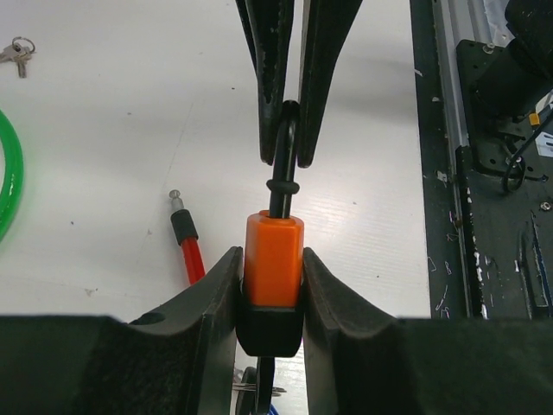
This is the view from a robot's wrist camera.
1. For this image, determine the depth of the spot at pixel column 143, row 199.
About 11.3 inches.
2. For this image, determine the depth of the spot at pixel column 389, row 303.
About 10.7 inches.
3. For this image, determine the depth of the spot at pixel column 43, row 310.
About 9.4 inches.
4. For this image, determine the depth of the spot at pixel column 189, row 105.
About 13.2 inches.
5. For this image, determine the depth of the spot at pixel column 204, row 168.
About 12.0 inches.
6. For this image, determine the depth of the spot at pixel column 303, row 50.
About 3.8 inches.
